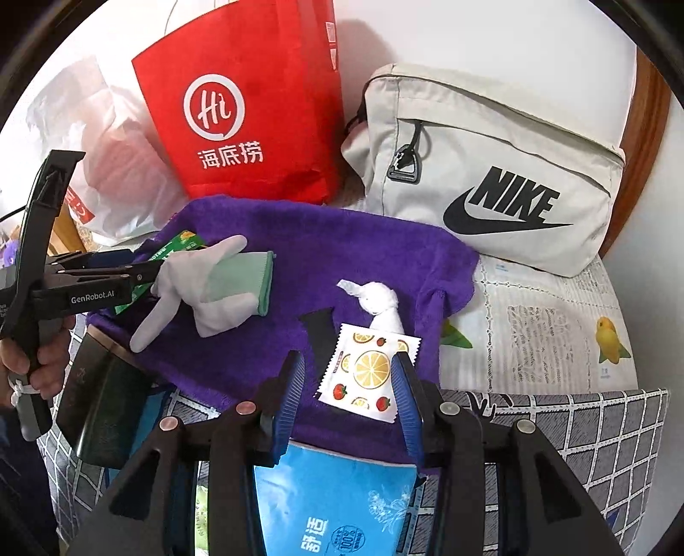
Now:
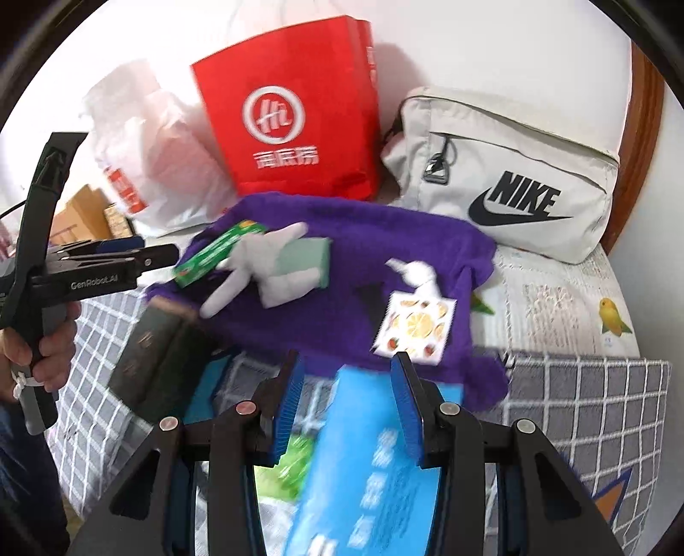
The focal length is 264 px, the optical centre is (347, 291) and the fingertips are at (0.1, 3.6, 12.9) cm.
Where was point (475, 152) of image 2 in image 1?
[454, 143]
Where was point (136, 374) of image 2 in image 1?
[76, 410]
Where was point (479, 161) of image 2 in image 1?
[459, 154]
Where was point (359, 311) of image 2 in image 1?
[303, 346]
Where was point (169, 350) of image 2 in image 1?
[104, 386]
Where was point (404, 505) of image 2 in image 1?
out of view
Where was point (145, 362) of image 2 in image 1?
[82, 399]
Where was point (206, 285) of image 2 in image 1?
[138, 311]
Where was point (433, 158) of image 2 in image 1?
[400, 151]
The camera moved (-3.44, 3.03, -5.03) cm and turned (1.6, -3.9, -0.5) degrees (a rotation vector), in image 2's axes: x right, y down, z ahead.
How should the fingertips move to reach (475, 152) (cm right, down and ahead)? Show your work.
In image 1: (454, 143)
Lens distortion: too large to triangulate
Depth by eye ≈ 24.6 cm
Right of the camera ≈ 14.6 cm
Down from the camera ≈ -15.9 cm
Offset = (right, down, depth) - fingertips = (14.6, -15.9, 24.6) - (0.1, 3.6, 12.9) = (14.5, -19.5, 11.7) cm
Between the fingers? no
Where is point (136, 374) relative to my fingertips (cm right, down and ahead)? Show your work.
In image 1: (76, 410)
Lens distortion: too large to triangulate
Depth by eye ≈ 17.9 cm
Right of the camera ≈ -19.7 cm
Down from the camera ≈ 7.7 cm
Offset = (right, down, depth) - fingertips = (-19.7, 7.7, 17.9) - (0.1, 3.6, 12.9) = (-19.8, 4.1, 5.0) cm
Between the fingers? no
